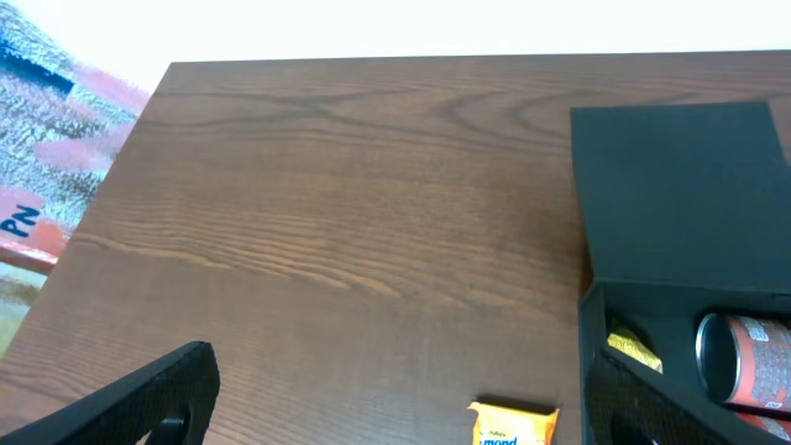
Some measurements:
To reach the red can at column 743, row 344, the hand has to go right.
Looking down the gripper's axis, the fingertips are behind the red can at column 743, row 344 by 6 inches.
